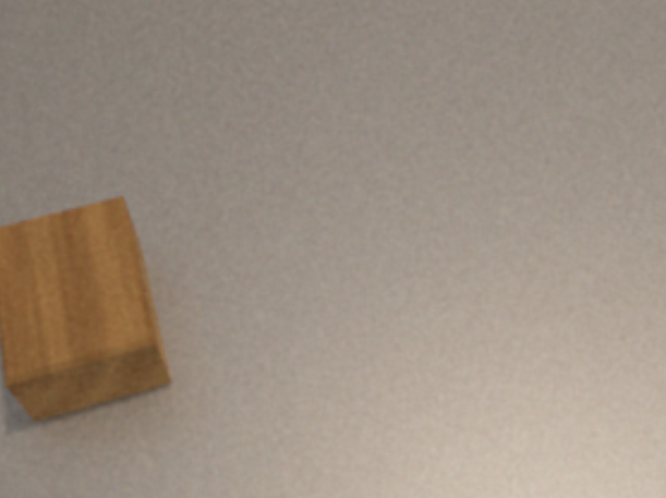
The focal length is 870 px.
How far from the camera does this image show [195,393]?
228mm

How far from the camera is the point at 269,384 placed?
0.229 metres

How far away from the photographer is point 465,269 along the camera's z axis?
0.811 ft

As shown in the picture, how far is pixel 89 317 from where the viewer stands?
21.1cm

